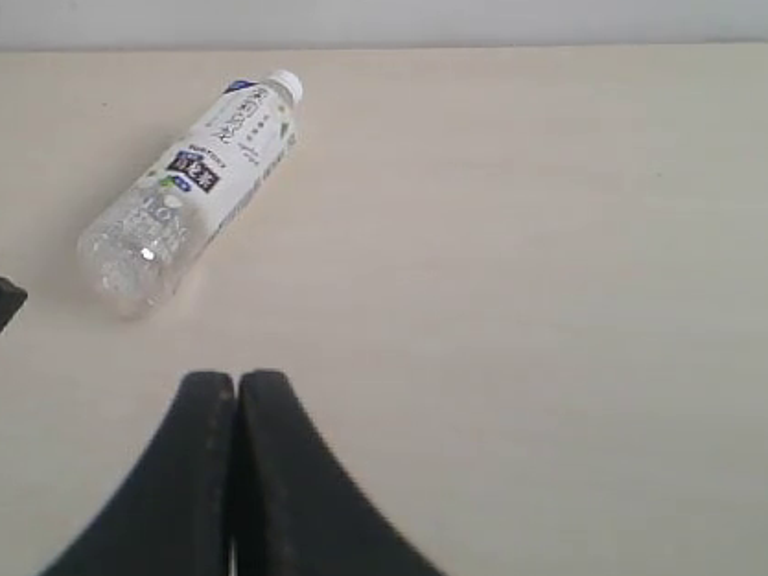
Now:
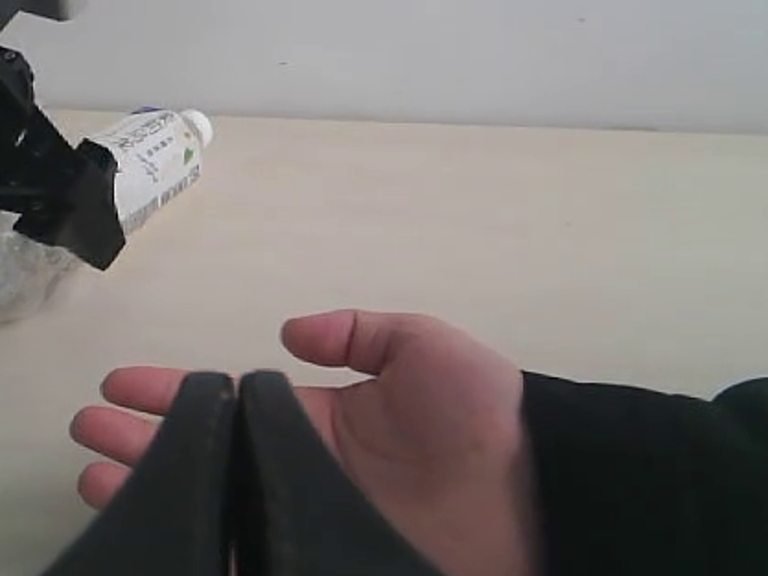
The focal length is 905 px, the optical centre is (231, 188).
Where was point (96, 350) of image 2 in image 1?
[220, 345]
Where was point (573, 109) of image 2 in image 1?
[669, 33]
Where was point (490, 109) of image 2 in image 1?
[582, 36]
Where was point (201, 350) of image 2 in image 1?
[314, 343]
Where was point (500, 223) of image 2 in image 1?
[590, 182]
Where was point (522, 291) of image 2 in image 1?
[611, 266]
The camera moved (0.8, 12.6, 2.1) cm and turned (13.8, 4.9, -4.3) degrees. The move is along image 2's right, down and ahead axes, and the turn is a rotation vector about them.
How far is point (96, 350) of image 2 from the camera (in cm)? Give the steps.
In image 1: (220, 345)
Lens distortion: small
With the camera's turn undone = (220, 345) rotated by (-13.8, -4.9, 4.3) degrees = (117, 581)
Shift in y = 581 - 350 = 231 px
Pixels from centre = 581 - 188 = 393 px
Depth = (focal length × move down - pixels from centre × move ahead) / shift = (905 × 12.6 - 393 × 2.1) / 231 = (11403 - 825.3) / 231 = 10577.7 / 231 = 45.8 cm
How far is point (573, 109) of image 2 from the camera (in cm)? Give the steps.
In image 1: (669, 33)
Lens distortion: small
With the camera's turn undone = (669, 33) rotated by (-13.8, -4.9, 4.3) degrees = (576, 283)
Shift in y = 283 - 109 = 174 px
Pixels from centre = 283 - 188 = 95 px
Depth = (focal length × move down - pixels from centre × move ahead) / shift = (905 × 12.6 - 95 × 2.1) / 174 = (11403 - 199.5) / 174 = 11203.5 / 174 = 64.4 cm
